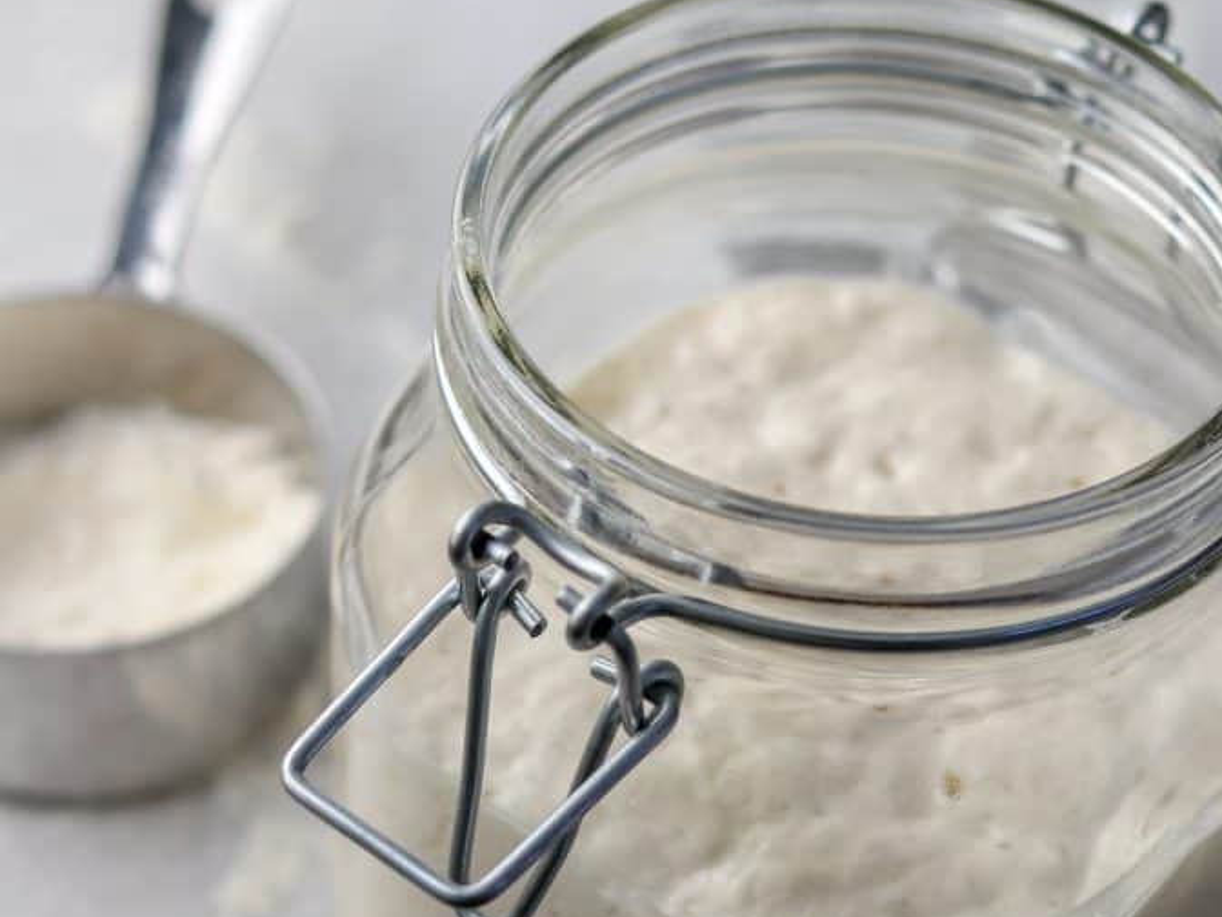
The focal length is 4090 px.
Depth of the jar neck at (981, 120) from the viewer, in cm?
~49.9 centimetres
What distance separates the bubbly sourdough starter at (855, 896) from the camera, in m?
~0.450 metres
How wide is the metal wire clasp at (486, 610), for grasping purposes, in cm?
~4.0 centimetres
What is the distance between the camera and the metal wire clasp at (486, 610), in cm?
~42.7 centimetres
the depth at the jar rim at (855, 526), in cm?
~42.2 centimetres
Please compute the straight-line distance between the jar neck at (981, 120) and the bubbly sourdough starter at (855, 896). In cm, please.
~10.5 centimetres
